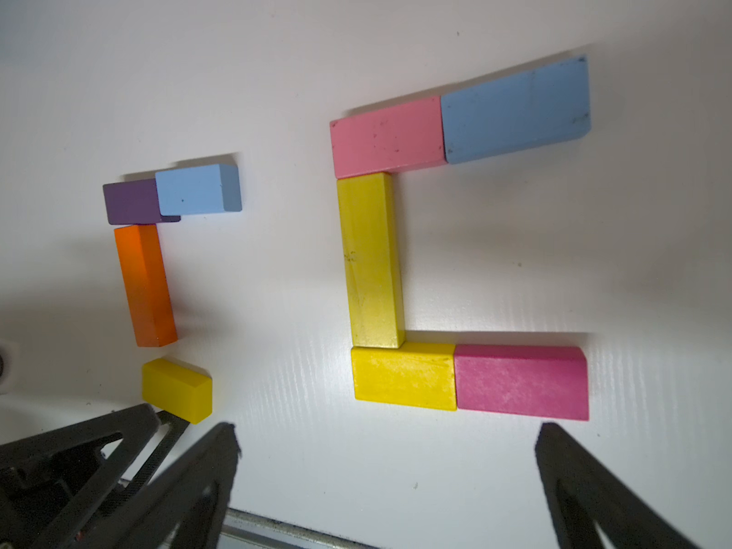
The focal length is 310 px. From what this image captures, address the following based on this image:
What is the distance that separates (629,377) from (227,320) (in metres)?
0.247

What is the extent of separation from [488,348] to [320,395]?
115mm

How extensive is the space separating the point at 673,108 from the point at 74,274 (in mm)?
437

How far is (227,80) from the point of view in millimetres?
206

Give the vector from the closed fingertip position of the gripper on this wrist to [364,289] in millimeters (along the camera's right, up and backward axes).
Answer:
(-6, 42, -80)

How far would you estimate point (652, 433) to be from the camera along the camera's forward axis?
14.3cm

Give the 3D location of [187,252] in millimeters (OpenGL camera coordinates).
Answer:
(-134, 15, -239)

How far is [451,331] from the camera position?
0.564 feet

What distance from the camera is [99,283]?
28.2 cm

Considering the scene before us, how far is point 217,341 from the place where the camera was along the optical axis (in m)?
0.239

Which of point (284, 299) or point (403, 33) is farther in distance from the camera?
point (284, 299)

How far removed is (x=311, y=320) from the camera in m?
0.205

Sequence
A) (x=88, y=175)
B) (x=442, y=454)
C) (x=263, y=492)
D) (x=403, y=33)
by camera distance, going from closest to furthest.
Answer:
(x=403, y=33) → (x=442, y=454) → (x=263, y=492) → (x=88, y=175)

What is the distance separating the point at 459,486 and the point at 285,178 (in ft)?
0.674

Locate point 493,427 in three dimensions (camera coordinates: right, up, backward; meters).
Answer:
(0.072, -0.080, -0.170)

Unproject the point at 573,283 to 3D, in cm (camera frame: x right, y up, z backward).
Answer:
(10.3, -0.4, -14.7)

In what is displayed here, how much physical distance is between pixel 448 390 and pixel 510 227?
0.283 feet

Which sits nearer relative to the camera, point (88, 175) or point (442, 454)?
point (442, 454)

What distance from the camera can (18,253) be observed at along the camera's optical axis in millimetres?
322

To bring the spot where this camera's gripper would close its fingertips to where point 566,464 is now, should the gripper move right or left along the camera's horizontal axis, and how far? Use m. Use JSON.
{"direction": "right", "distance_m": 0.047}

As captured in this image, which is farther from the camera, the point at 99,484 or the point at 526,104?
the point at 99,484

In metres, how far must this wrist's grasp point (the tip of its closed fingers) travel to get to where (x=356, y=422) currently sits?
0.115

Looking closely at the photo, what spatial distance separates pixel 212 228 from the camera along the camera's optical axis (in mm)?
226

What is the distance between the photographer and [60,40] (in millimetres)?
262

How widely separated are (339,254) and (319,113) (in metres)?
0.079

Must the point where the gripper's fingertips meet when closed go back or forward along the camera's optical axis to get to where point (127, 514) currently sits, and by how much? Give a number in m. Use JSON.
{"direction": "back", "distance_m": 0.030}

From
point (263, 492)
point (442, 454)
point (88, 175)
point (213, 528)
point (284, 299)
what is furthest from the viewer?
point (88, 175)
